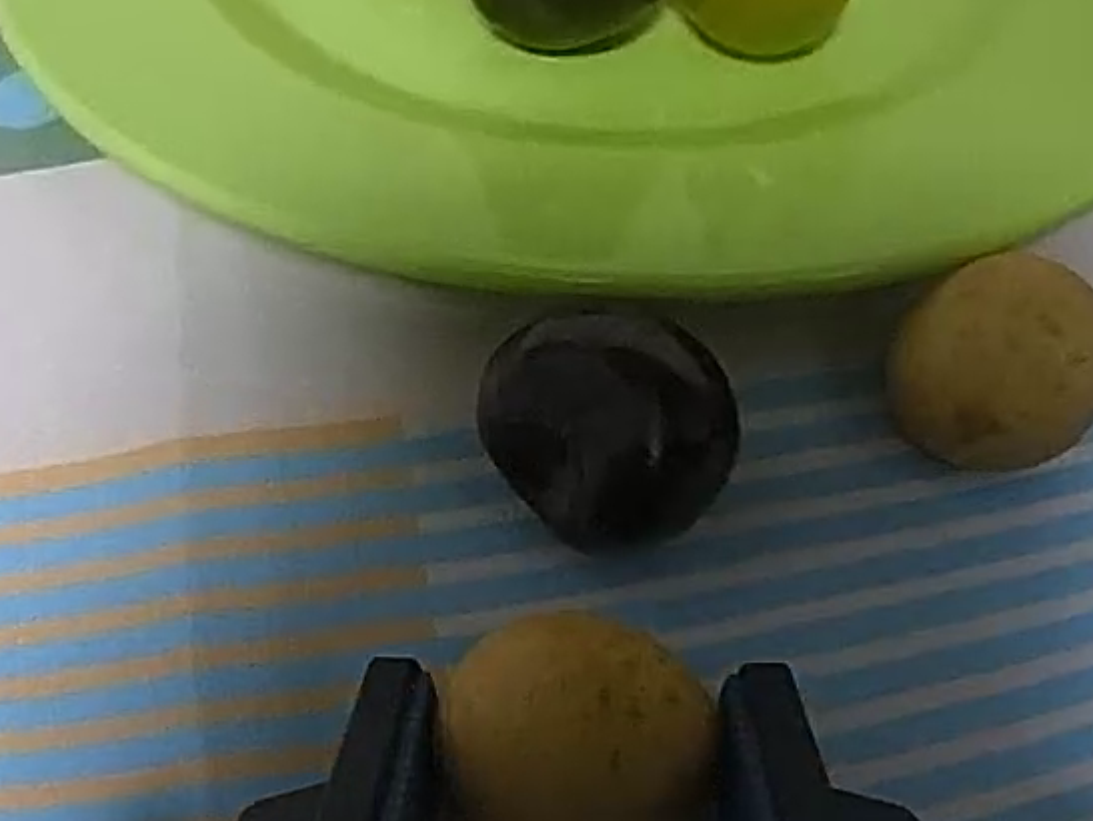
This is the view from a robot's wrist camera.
- Width across the dark plum at [607, 423], please.
Options: 2.0 in | 3.8 in | 1.1 in | 0.6 in
- 1.1 in
- Kindly provide the distance between the tan fruit at [579, 765] and the green plate at [389, 147].
Options: 3.6 in | 1.0 in | 6.9 in | 1.9 in
- 3.6 in
